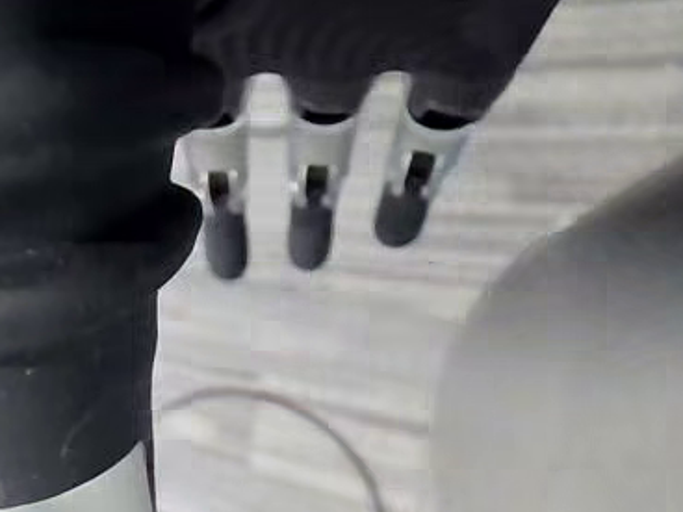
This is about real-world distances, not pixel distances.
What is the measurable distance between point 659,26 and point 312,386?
1.581 feet

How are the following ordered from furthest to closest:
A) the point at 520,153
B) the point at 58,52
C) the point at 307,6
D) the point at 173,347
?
1. the point at 173,347
2. the point at 520,153
3. the point at 307,6
4. the point at 58,52

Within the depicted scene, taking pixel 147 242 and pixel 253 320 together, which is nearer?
pixel 147 242

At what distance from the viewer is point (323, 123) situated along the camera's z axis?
13.2 centimetres

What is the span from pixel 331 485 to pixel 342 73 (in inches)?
23.47

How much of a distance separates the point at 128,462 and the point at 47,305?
1.00 inches

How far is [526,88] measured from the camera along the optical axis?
0.596 metres

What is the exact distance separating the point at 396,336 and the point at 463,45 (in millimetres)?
525

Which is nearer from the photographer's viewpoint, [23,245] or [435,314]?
[23,245]

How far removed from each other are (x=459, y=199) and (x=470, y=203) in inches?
0.48

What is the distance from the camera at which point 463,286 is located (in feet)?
1.935

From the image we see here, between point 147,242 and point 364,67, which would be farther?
point 364,67

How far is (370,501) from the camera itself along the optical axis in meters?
0.595

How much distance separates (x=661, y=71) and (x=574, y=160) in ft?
0.330

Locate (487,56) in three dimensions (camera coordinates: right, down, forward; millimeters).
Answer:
(24, -33, 103)

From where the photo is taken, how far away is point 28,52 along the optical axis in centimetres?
4.1

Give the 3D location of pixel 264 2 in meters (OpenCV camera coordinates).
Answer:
(-0.009, -0.030, 0.072)

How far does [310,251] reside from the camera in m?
0.198

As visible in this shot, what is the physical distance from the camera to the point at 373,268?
0.628 meters

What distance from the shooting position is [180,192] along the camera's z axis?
6.8cm

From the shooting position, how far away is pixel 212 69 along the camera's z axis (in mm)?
63

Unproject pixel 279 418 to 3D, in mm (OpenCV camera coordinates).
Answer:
(-75, 195, 650)

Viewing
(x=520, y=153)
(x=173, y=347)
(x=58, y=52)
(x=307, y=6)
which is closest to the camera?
(x=58, y=52)
